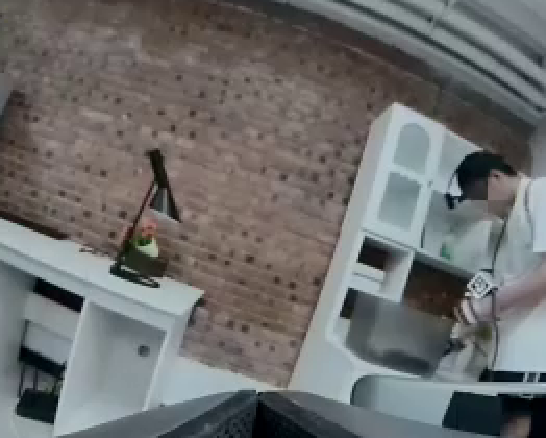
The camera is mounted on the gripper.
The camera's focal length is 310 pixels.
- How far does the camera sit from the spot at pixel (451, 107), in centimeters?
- 184.1 cm
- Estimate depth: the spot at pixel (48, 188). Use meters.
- 1.461 m
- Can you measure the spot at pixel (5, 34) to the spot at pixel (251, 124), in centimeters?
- 174.9 cm
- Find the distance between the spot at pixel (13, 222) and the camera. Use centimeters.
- 126.4 cm
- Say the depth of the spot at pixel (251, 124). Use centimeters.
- 164.5 cm
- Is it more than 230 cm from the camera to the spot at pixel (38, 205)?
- no
